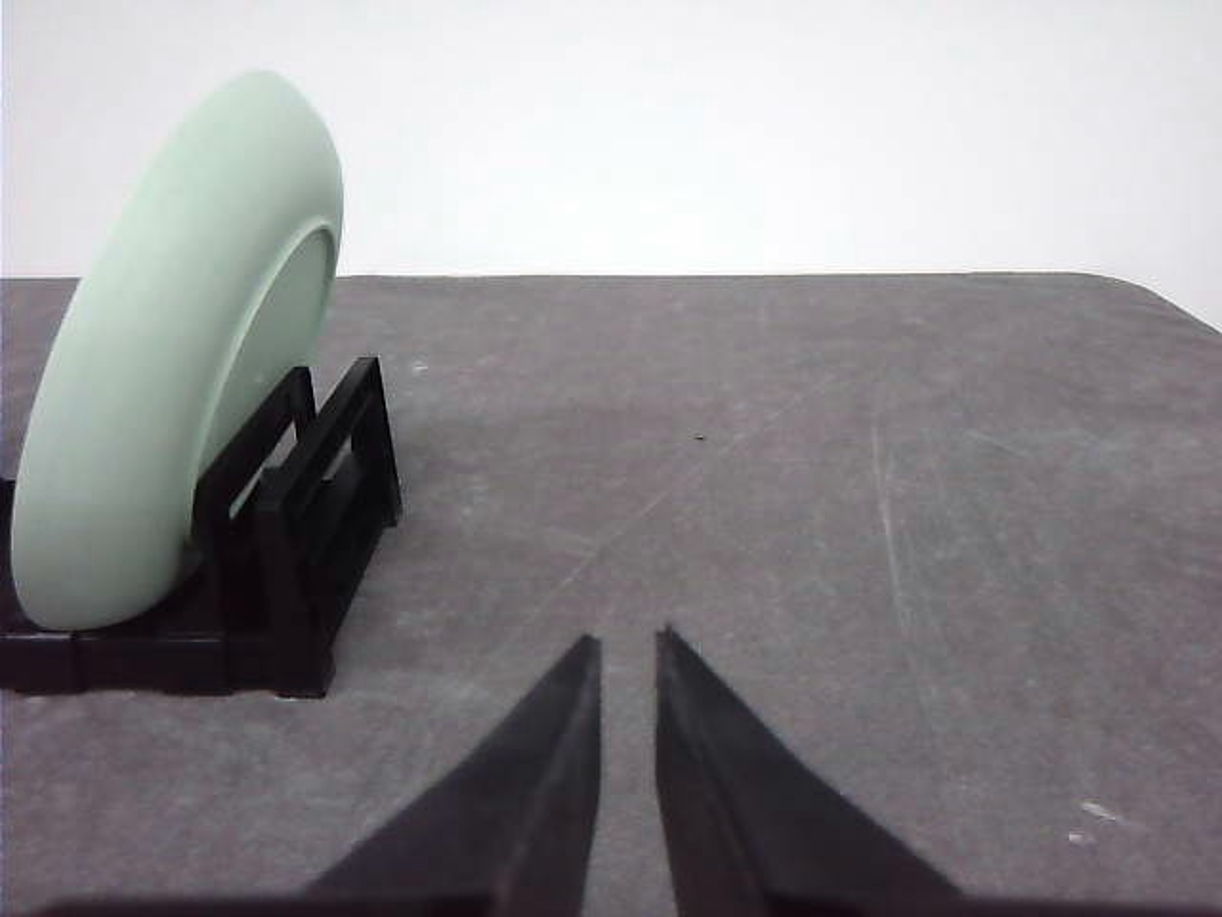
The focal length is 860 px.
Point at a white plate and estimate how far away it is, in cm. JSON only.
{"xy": [201, 300], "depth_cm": 22.8}
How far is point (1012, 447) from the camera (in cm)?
45.5
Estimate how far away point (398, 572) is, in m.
0.361
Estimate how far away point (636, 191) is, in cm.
68.2
